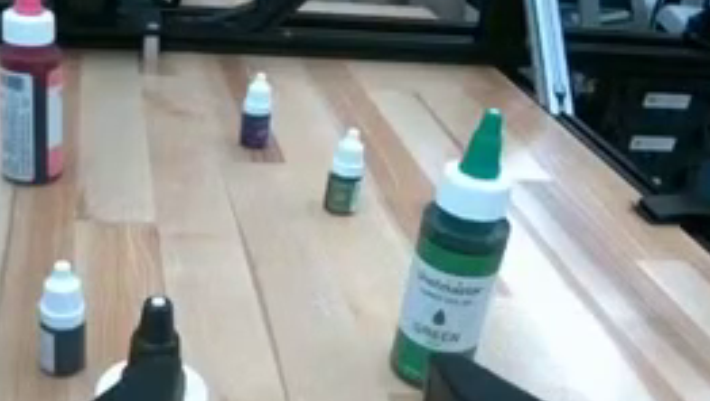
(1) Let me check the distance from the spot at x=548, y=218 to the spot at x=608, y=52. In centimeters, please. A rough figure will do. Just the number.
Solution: 33
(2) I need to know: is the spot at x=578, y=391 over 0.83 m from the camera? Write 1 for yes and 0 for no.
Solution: 0
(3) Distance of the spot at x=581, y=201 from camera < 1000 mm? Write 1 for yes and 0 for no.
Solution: 1
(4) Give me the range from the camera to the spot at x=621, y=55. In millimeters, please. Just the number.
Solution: 840
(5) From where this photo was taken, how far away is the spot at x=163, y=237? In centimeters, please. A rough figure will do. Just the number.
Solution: 46
